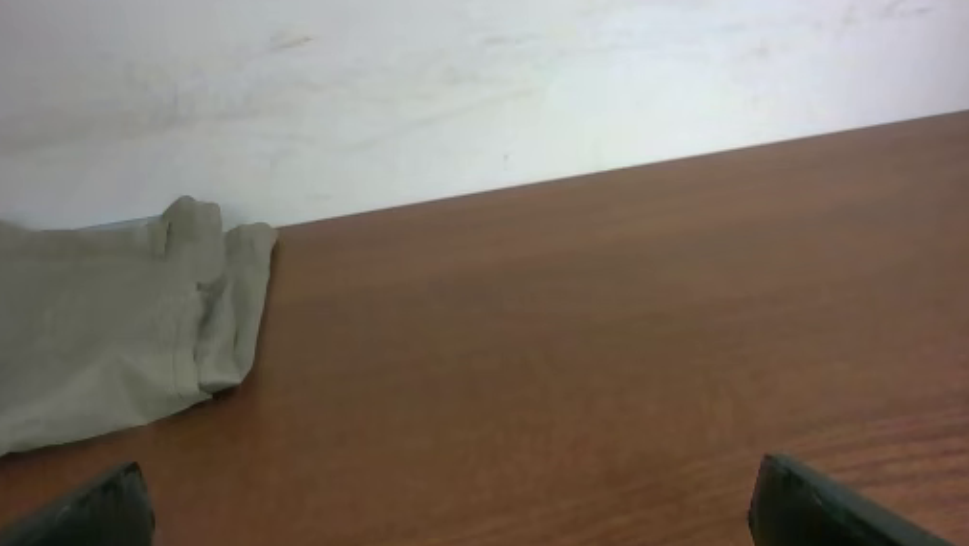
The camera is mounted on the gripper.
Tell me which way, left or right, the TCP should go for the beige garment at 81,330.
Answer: left
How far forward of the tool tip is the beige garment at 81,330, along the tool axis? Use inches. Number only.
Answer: 11.7
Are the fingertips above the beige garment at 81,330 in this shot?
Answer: no
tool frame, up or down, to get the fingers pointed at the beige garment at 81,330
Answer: down
